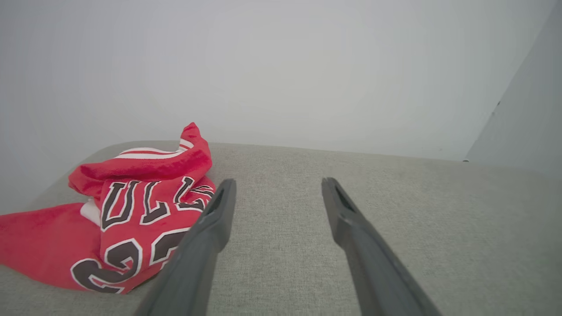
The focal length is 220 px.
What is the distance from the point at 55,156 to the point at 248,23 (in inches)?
24.93

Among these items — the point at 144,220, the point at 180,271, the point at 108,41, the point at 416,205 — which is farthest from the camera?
the point at 108,41

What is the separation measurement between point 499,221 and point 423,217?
124 mm

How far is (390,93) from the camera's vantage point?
1.870ft

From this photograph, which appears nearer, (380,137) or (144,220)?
(144,220)

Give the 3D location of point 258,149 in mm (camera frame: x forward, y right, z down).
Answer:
(439, -40, -6)

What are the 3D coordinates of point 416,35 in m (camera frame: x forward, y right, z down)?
(0.501, 0.326, -0.278)

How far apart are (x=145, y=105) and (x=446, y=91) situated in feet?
2.594

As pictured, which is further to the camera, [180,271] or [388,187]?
[388,187]

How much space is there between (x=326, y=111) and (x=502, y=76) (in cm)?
50.6

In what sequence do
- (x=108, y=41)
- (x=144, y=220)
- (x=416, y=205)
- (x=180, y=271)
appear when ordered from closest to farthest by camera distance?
(x=180, y=271) → (x=144, y=220) → (x=416, y=205) → (x=108, y=41)

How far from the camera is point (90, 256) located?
0.189m

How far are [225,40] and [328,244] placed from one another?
443 millimetres

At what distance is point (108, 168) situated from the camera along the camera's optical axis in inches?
8.92

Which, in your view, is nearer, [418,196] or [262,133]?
[418,196]

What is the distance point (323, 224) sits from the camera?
0.273m

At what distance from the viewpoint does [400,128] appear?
625mm

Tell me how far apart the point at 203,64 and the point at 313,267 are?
1.519 ft

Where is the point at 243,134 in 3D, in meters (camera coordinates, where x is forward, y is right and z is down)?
(0.586, -0.096, -0.048)

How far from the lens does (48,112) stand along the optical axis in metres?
0.517

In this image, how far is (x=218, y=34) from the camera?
455mm

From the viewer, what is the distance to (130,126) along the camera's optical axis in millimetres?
553

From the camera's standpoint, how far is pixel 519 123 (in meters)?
0.575
